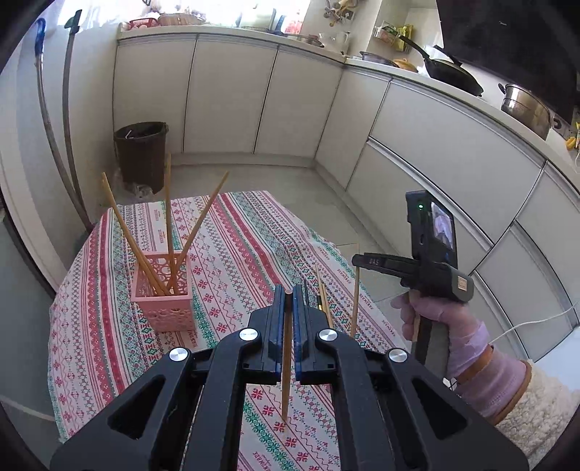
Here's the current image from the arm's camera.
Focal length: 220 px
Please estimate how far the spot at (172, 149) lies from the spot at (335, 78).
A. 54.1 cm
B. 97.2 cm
B

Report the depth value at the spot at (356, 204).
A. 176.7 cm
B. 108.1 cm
B

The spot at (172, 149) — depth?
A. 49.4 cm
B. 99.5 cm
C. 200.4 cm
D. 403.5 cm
B

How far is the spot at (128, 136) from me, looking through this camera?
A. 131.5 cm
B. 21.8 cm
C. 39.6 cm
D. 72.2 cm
D

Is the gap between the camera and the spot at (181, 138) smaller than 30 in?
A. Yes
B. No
B

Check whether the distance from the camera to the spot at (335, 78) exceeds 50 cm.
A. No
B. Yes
B

